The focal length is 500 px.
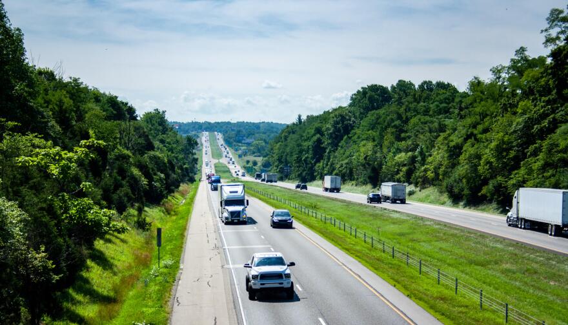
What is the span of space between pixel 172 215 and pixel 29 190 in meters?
45.3

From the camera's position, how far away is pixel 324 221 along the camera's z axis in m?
55.3

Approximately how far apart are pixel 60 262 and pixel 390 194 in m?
59.4

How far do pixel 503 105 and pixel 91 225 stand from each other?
63.5 m

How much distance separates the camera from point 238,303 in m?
22.4

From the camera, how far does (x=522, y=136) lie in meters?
62.1

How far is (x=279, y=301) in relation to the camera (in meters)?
22.6

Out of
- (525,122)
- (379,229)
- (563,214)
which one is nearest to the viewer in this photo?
(563,214)

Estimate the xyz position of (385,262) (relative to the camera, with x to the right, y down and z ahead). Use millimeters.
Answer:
(6739, 6674, 33219)

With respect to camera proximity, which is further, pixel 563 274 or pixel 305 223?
pixel 305 223

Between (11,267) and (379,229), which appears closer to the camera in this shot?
(11,267)

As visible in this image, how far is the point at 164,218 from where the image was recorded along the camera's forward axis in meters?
64.4

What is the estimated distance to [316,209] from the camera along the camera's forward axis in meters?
73.4

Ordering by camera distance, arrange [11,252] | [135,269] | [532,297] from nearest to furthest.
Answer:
[11,252]
[532,297]
[135,269]

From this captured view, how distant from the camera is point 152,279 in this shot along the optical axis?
2738 cm

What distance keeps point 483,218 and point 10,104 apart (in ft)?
164

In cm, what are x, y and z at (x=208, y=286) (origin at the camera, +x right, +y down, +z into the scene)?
(-385, 635, 2550)

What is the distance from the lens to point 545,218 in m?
42.9

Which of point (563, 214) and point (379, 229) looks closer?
point (563, 214)

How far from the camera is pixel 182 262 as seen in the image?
31.9 m

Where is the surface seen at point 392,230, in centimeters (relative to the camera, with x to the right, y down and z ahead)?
(1114, 694, 5100)

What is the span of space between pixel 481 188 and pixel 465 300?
49766mm

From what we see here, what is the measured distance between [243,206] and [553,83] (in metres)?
39.6
